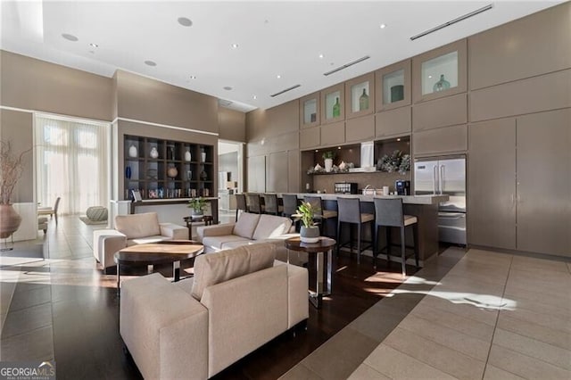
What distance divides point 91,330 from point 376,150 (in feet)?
19.9

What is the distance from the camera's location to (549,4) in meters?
3.87

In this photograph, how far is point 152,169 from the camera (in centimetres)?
696

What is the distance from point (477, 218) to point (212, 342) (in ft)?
16.6

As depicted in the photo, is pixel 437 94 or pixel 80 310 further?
pixel 437 94

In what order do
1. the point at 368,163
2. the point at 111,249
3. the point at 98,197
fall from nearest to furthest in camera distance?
the point at 111,249
the point at 368,163
the point at 98,197

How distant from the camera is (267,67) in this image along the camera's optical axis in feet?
18.6

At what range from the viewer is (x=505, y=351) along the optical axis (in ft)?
6.29

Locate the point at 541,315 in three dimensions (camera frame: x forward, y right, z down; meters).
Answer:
(2.41, 2.42, 1.19)

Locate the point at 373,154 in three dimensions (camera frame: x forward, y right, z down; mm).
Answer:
(6148, 2120, -850)

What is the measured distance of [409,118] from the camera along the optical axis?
17.8 ft

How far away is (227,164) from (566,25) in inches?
466

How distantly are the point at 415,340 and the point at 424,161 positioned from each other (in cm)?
410

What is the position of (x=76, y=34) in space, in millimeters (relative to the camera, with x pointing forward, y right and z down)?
(4391, -3604, -2682)

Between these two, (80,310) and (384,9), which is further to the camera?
(384,9)

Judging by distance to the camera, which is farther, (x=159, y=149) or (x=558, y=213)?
(x=159, y=149)

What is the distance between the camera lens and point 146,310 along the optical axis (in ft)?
4.93

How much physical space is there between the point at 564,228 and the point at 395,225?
2.67m

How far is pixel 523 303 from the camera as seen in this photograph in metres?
2.65

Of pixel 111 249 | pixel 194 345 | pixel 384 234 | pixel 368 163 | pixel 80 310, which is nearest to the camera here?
pixel 194 345

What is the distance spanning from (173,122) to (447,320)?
720 centimetres

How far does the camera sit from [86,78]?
20.5ft

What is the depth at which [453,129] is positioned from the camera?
16.0 ft
